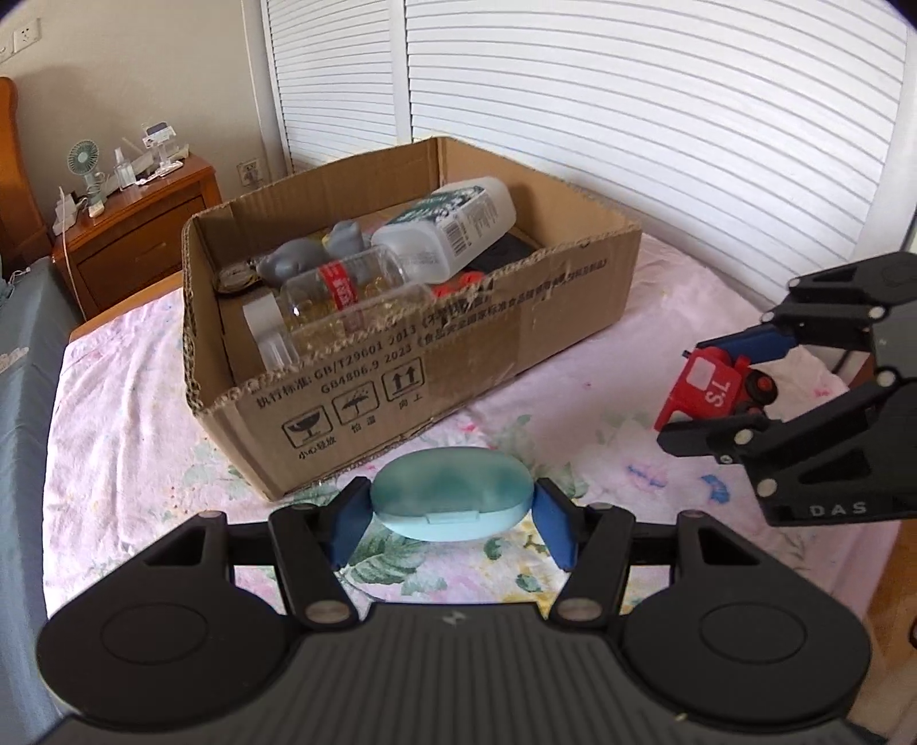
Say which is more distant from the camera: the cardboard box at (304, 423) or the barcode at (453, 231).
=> The barcode.
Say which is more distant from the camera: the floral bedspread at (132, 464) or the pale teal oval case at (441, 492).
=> The floral bedspread.
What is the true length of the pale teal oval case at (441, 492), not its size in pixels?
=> 0.054 m.
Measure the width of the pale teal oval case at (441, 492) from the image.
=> 0.031 m.
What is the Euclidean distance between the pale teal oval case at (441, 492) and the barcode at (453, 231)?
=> 0.169 m.
